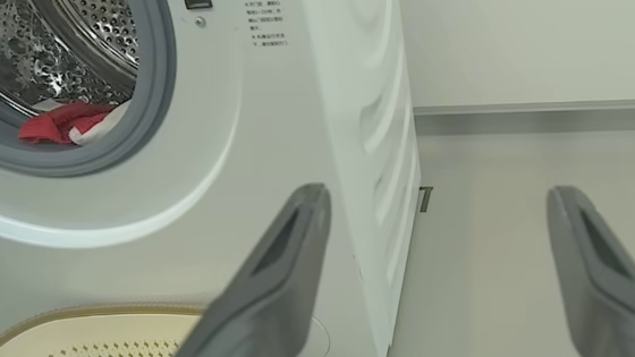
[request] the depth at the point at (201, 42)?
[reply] About 518mm.
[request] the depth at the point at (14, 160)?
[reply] About 643mm.
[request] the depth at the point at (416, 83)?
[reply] About 1161mm.
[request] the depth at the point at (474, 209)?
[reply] About 982mm.
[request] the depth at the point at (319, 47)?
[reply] About 489mm.
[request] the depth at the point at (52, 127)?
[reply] About 667mm.
